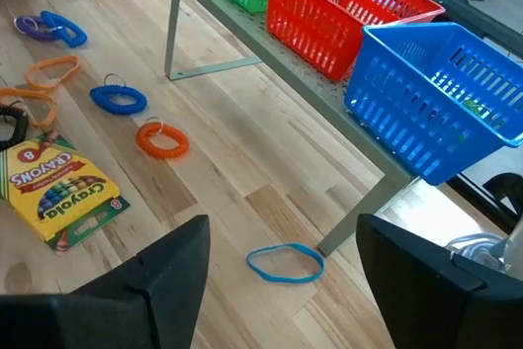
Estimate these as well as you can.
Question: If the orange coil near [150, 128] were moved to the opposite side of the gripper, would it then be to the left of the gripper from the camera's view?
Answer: No.

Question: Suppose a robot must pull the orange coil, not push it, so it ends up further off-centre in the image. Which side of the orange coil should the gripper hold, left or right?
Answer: Left.

